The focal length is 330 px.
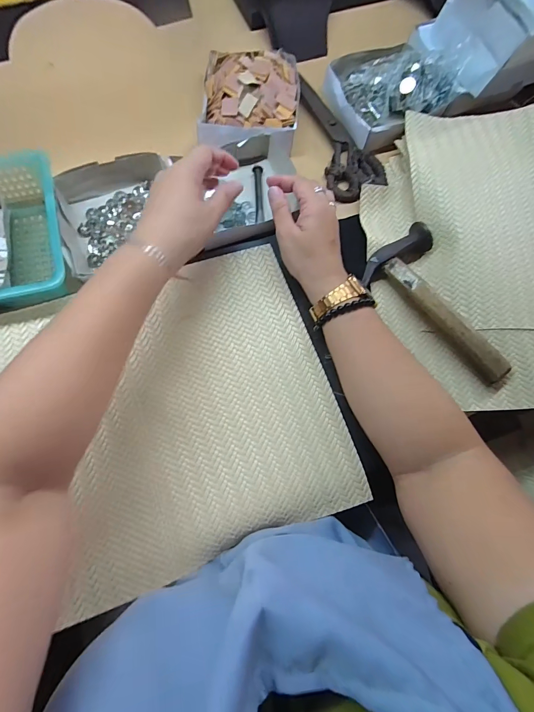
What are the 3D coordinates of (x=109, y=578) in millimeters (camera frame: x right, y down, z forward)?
(-144, 203, 305)

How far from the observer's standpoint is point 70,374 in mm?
228

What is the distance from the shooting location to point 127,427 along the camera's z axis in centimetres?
33.9

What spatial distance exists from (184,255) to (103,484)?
0.232m

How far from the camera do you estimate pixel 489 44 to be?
41.8 centimetres

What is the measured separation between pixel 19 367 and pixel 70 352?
3.2cm

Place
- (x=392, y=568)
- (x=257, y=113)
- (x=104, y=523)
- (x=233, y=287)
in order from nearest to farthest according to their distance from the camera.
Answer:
(x=392, y=568), (x=104, y=523), (x=233, y=287), (x=257, y=113)

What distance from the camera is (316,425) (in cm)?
35.4

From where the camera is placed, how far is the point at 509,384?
37.5 cm

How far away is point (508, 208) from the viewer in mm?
410

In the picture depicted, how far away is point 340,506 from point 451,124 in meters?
0.508

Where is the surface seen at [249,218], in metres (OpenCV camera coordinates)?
(-0.022, -0.180, 0.437)

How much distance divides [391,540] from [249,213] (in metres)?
0.423

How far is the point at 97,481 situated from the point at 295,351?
239 mm

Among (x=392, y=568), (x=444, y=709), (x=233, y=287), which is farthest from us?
(x=233, y=287)

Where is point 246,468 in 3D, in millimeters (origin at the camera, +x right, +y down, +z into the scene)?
(-20, 114, 336)

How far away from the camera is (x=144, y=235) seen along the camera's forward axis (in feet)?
0.914

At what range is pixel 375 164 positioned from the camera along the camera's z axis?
452 millimetres

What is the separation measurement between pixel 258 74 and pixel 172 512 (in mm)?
535

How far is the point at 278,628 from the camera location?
0.151m

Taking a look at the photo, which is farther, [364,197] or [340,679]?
[364,197]

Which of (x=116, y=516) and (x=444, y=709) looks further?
(x=116, y=516)
